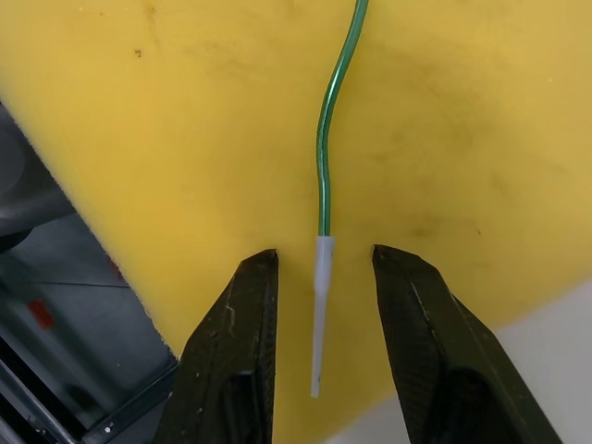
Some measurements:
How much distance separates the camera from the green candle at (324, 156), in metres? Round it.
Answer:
Close to 0.10 m.
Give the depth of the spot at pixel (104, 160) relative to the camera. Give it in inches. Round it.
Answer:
4 in.
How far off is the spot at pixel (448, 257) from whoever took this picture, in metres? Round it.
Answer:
0.10 m, roughly.
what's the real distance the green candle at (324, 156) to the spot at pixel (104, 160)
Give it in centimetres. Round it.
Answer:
Somewhere around 6 cm.
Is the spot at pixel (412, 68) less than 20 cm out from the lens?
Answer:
Yes
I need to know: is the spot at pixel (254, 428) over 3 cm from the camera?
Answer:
Yes
